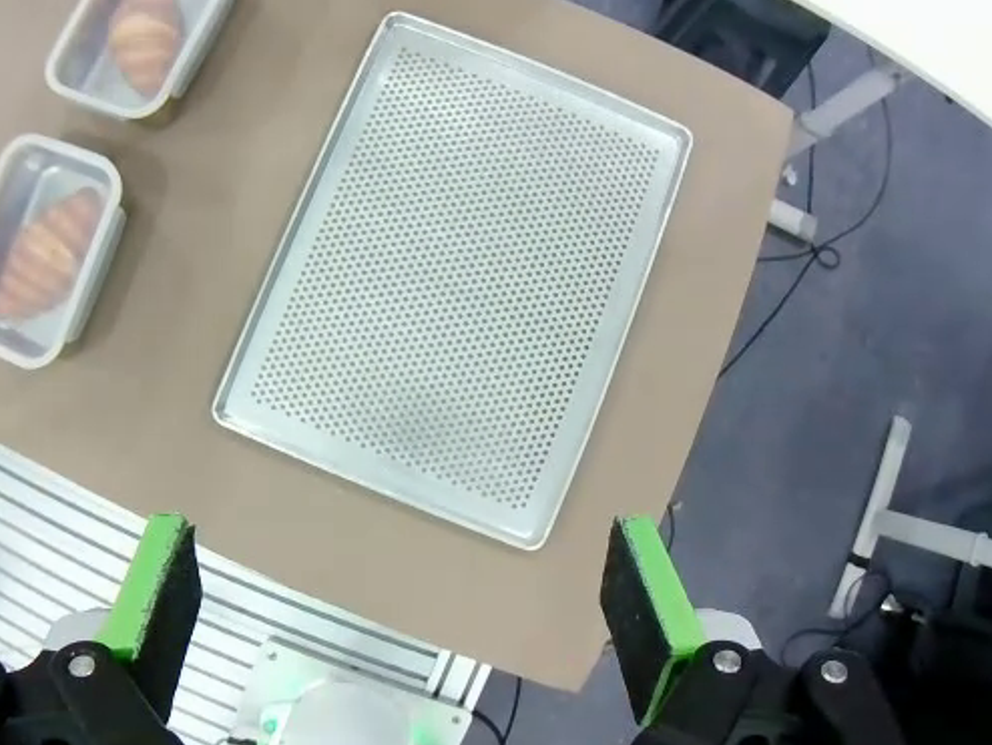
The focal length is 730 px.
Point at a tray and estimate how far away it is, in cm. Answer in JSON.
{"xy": [426, 354], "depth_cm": 61.9}
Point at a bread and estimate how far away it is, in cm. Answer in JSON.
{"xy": [47, 252], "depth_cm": 60.1}
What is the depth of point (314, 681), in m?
0.716
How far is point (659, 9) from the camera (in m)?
1.604
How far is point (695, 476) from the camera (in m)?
1.502
